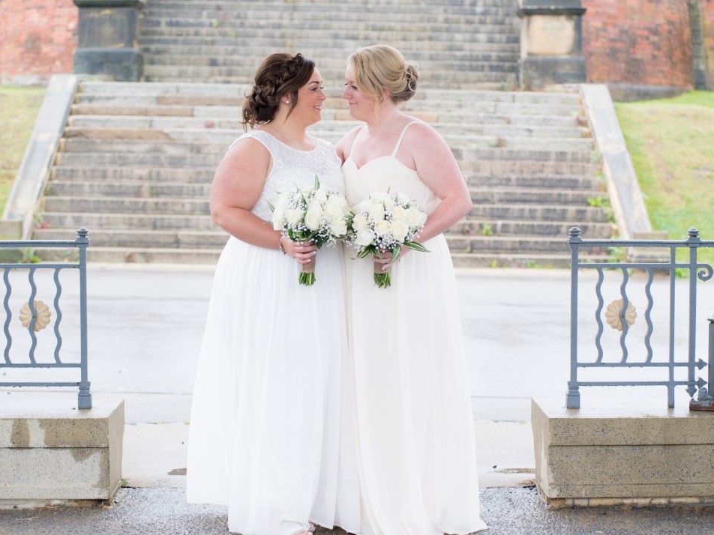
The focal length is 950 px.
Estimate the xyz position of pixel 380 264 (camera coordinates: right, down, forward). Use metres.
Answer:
(0.10, -0.01, 3.99)

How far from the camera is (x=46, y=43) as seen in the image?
75.2 feet

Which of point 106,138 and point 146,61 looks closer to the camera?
point 106,138

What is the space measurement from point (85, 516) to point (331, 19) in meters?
18.2

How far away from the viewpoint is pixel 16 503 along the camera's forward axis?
4209mm

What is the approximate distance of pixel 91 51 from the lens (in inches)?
784

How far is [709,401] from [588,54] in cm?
1976

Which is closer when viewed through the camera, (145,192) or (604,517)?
(604,517)

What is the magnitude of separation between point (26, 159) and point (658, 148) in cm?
1026

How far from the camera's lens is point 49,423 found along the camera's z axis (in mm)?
4156

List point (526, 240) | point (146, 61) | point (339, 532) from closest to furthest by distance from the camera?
point (339, 532) → point (526, 240) → point (146, 61)

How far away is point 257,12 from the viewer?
21.0 meters

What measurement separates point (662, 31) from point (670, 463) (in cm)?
2153

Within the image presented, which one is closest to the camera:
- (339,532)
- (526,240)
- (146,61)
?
(339,532)

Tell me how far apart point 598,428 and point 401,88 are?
1.72m

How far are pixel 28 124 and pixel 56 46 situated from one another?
742 cm

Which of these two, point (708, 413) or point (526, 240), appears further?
point (526, 240)

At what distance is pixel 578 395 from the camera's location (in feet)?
14.2

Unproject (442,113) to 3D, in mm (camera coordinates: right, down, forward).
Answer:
(1482, -2660, 16463)

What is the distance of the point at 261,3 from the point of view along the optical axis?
21502 millimetres

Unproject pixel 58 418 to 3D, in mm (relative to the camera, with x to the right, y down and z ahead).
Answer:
(-1304, 661, 4160)

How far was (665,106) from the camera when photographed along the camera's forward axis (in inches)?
712

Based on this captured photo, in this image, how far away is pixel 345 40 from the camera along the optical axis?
66.6ft
